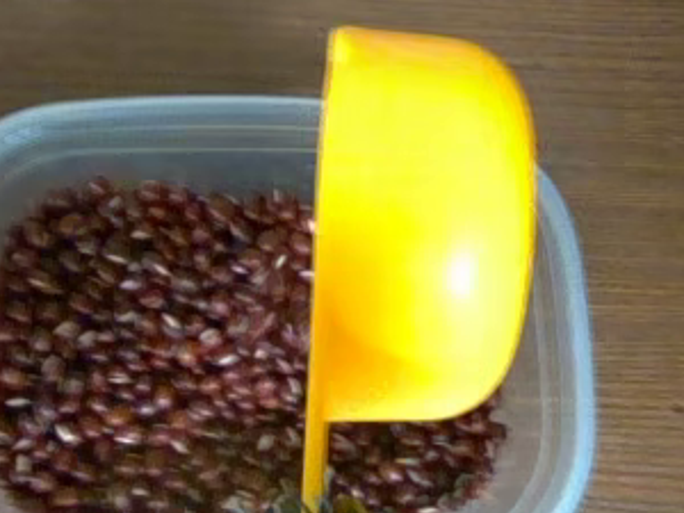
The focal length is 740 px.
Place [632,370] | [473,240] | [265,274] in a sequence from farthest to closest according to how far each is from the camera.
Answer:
[632,370], [265,274], [473,240]

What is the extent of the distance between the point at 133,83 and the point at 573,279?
16.7 cm

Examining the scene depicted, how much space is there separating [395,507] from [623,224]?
0.131 metres

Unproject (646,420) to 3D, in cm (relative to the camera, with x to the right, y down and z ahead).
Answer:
(10.0, 5.4, 24.6)

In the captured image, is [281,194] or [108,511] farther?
[281,194]

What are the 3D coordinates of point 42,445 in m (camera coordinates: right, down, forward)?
(-0.076, 0.048, 0.185)

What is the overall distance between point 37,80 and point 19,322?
4.23 inches

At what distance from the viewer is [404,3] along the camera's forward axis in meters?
0.278

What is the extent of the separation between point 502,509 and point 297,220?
0.303 ft

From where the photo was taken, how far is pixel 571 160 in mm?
267

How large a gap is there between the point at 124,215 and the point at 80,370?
42 mm

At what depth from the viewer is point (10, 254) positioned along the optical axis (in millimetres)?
189

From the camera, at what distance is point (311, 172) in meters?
0.202

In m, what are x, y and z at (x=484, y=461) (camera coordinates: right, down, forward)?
(0.037, 0.054, 0.196)

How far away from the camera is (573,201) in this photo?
0.263 metres

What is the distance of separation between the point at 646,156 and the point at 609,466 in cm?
11.1

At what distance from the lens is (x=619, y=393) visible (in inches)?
9.72

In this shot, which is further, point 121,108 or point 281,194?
point 281,194

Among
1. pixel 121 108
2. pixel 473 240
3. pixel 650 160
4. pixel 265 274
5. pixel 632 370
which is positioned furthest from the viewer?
pixel 650 160

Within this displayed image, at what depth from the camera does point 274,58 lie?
267mm

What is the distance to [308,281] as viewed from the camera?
20.5 centimetres

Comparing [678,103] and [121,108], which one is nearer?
[121,108]

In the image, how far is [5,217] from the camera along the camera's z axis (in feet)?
0.605
